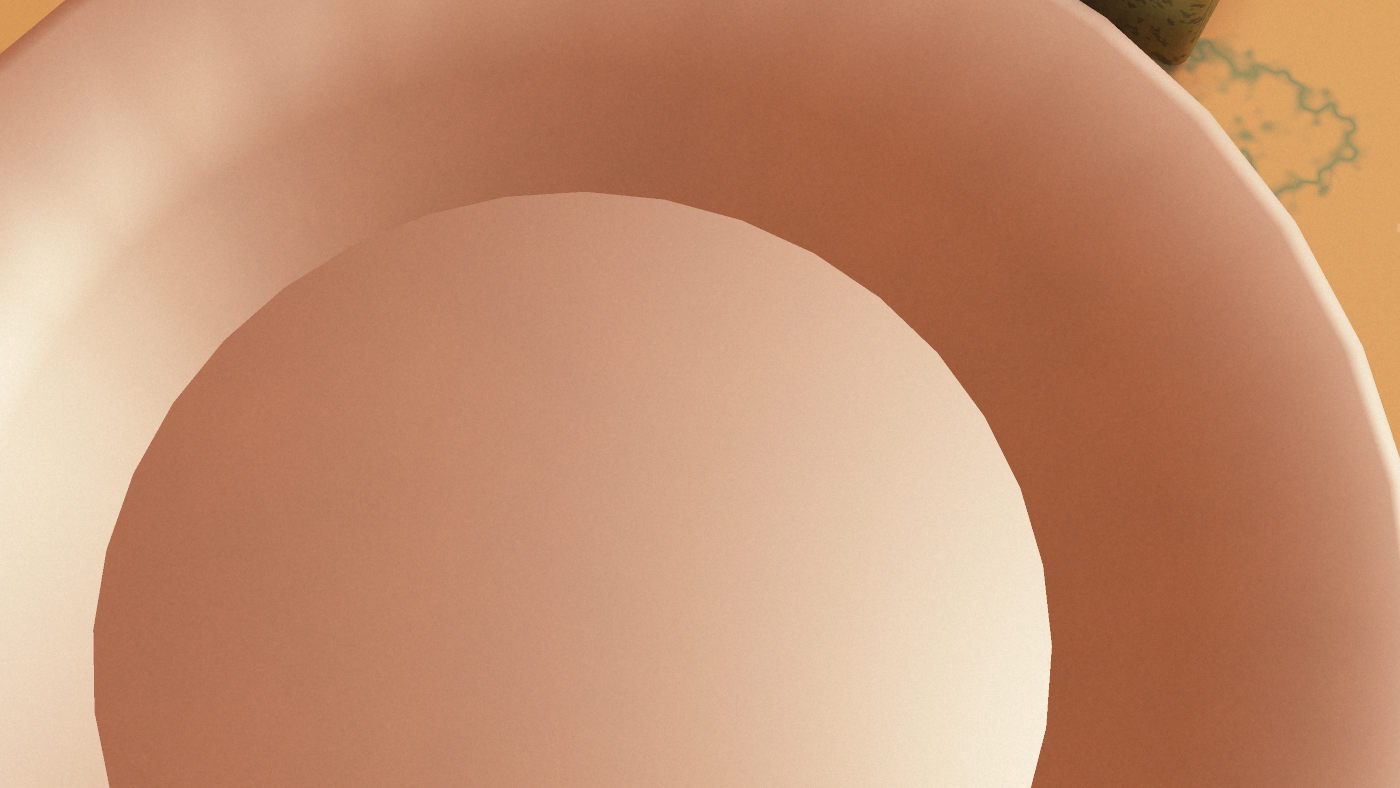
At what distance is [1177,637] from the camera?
485 mm

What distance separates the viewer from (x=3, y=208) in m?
0.497

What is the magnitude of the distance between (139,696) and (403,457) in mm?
54

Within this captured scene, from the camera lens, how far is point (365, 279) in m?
0.507

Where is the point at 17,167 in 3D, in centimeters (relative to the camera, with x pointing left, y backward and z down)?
(10.5, -49.9, -3.5)

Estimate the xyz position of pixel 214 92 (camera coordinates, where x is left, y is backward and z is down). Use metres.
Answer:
(0.076, -0.506, -0.047)

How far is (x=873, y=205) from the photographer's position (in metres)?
0.508

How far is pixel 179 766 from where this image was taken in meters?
0.483

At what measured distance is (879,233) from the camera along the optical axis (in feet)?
1.666

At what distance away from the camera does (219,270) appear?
1.656ft

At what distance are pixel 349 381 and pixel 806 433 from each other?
2.80 inches

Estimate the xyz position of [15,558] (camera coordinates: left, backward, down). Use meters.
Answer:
(0.103, -0.489, 0.025)

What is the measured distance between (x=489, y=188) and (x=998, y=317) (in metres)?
0.082

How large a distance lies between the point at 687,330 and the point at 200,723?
0.314 feet

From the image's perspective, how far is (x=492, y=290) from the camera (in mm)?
507

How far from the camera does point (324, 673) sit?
48.8cm
